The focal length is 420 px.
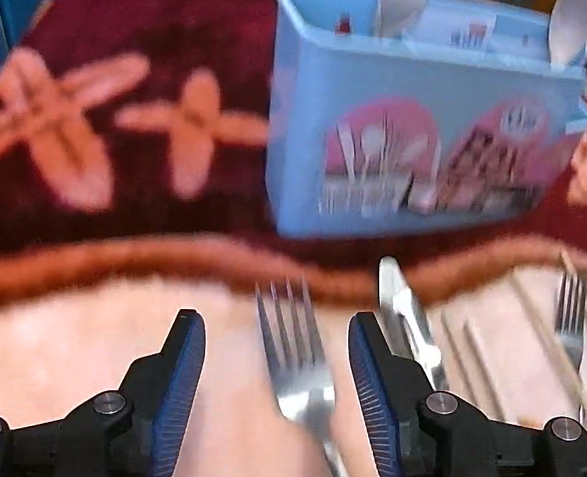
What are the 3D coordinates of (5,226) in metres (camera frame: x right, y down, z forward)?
(-0.155, -0.004, 0.193)

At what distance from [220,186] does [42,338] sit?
0.123 m

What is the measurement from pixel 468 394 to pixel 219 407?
0.375ft

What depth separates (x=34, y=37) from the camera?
283 millimetres

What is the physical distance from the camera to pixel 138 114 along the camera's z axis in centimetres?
24.8

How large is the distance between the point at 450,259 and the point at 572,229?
4.50 inches

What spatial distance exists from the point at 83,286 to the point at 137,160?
0.274 feet

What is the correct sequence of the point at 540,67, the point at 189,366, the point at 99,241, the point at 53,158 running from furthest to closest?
1. the point at 53,158
2. the point at 99,241
3. the point at 540,67
4. the point at 189,366

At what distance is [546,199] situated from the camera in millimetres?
279

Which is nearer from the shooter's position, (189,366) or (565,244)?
(189,366)

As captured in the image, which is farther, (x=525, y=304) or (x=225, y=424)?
(x=525, y=304)

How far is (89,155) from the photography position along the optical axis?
226 millimetres

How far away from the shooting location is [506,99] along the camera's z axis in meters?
0.163

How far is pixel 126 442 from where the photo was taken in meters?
0.069

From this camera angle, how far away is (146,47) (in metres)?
0.290

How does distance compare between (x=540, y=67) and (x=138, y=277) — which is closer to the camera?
(x=540, y=67)

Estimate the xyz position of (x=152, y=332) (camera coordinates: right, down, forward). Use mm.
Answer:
(-61, 42, 176)

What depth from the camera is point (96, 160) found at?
0.738 feet

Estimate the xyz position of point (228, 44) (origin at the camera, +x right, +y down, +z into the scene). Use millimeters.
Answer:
(-50, -151, 305)

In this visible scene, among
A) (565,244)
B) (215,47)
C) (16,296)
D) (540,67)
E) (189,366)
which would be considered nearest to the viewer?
(189,366)

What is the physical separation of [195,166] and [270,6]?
8.42 inches

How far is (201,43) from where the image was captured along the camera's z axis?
0.302 metres

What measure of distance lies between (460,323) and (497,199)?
0.079 meters
